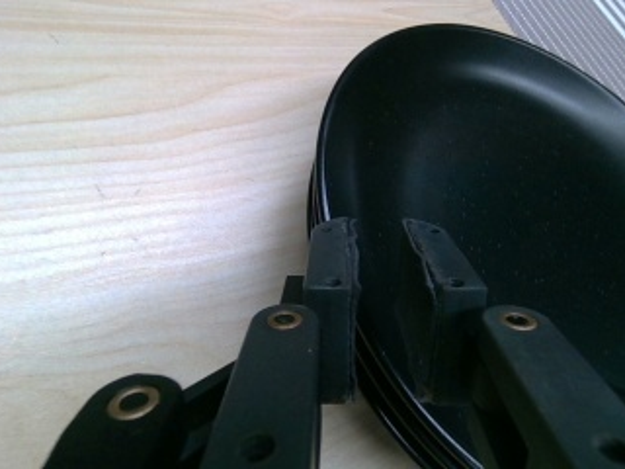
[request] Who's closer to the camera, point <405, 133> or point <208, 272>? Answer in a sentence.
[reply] Between point <405, 133> and point <208, 272>, the lens is nearest to point <208, 272>.
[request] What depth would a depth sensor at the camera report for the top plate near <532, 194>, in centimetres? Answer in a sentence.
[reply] The estimated depth of the top plate near <532, 194> from the camera is 20.0 centimetres.
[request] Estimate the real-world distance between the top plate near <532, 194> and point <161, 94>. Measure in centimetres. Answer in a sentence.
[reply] The direct distance between the top plate near <532, 194> and point <161, 94> works out to 17.9 centimetres.
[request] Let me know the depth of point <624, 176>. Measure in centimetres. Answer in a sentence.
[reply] From the lens, point <624, 176> is about 21.0 centimetres away.
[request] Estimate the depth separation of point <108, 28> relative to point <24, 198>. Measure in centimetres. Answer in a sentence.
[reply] The depth gap between point <24, 198> and the farther point <108, 28> is 4.5 centimetres.
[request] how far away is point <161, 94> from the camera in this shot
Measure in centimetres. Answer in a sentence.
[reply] The distance from the camera to point <161, 94> comes out to 19.0 centimetres.
